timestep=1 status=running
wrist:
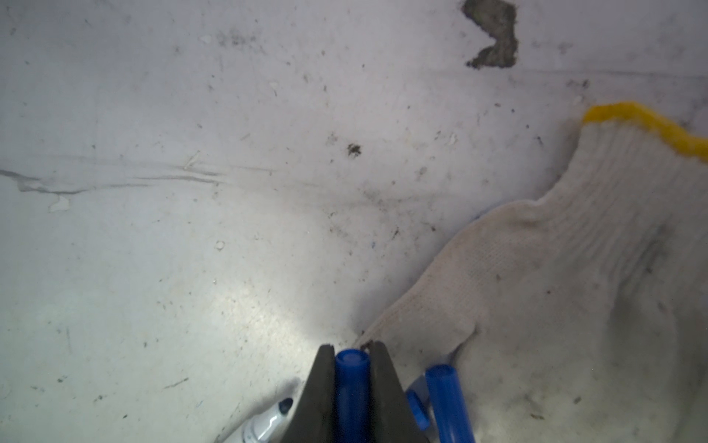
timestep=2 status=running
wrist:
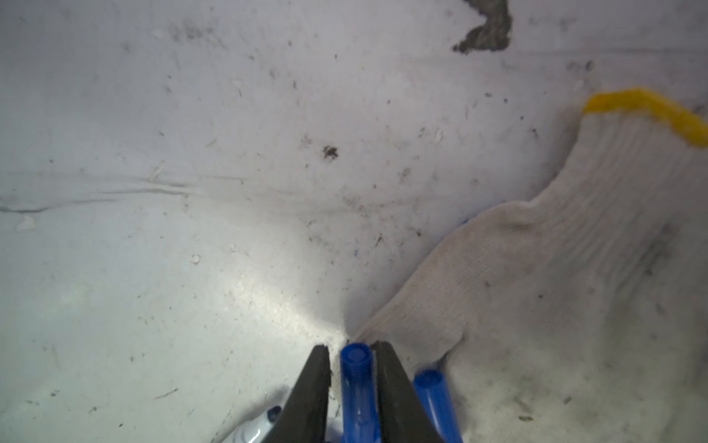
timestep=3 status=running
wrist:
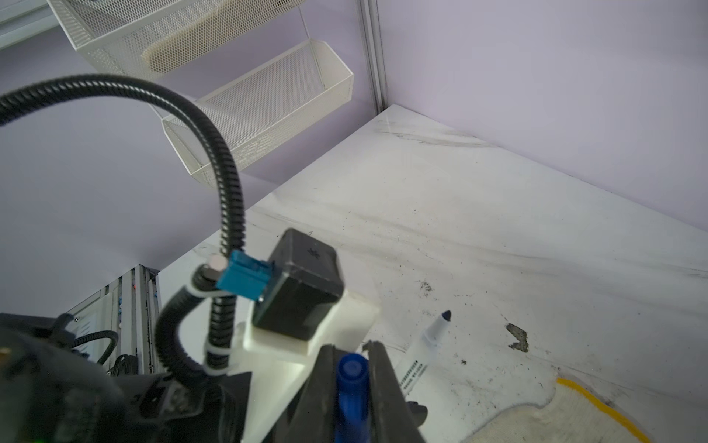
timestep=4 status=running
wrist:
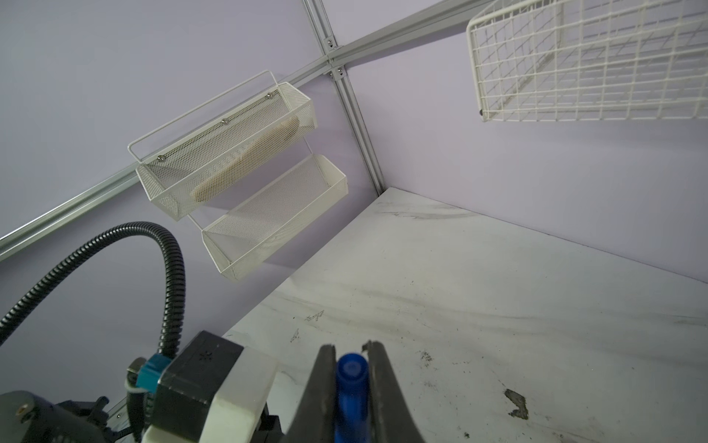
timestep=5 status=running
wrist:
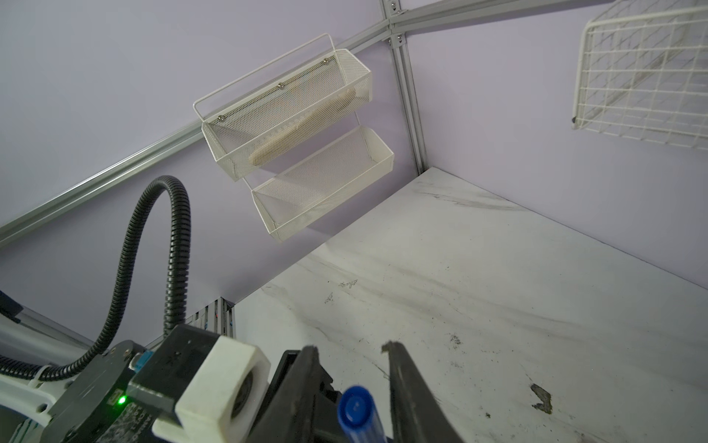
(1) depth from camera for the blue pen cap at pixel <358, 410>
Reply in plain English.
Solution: Looks like 8.2cm.
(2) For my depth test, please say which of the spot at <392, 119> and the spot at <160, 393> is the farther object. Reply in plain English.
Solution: Farther: the spot at <392, 119>
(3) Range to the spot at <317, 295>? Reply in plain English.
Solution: 59.8cm from the camera.
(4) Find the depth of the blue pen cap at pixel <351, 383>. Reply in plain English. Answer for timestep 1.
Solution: I'd say 7.7cm.
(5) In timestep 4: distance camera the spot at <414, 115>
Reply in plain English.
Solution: Around 55.4cm.
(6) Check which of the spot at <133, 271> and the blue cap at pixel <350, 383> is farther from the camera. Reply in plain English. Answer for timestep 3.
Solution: The spot at <133, 271> is deeper.
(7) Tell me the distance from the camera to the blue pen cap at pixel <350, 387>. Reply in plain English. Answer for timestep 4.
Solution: Around 7.4cm.
